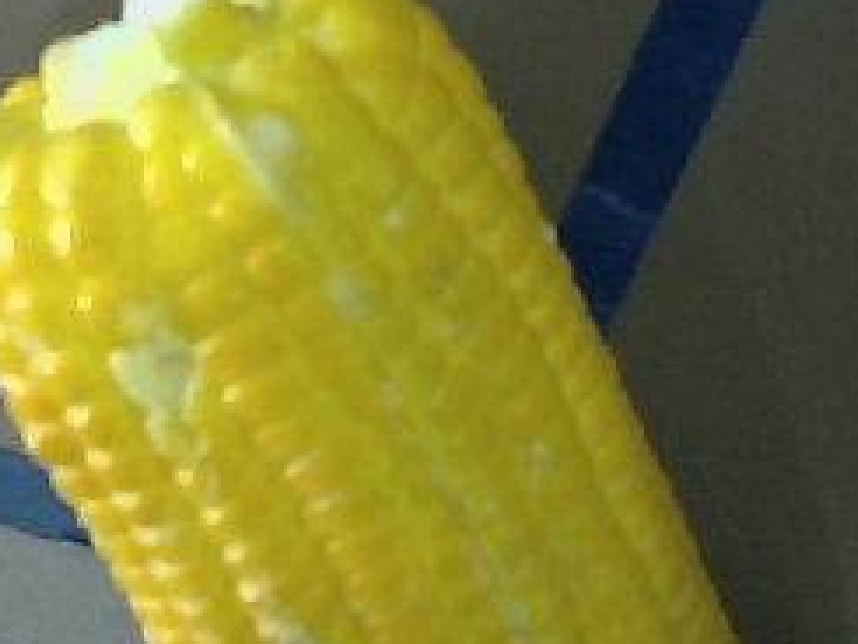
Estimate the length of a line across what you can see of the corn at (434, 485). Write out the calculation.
Physical size ≈ 4.8 cm
Endpoints: (138, 622), (625, 398)
Size in the image = √((625 - 138)² + (622 - 398)²) = 536 px
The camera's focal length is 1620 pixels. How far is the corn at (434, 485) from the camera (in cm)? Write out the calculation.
Distance from the camera = focal length × physical size / size in the image = 1620 × 4.8 / 536 = 14.5 cm
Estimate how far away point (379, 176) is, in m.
0.132
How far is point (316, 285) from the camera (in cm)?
12.9
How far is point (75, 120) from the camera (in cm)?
13.4
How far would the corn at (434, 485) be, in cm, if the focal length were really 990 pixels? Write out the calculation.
Distance from the camera = focal length × physical size / size in the image = 990 × 4.8 / 536 = 8.9 cm
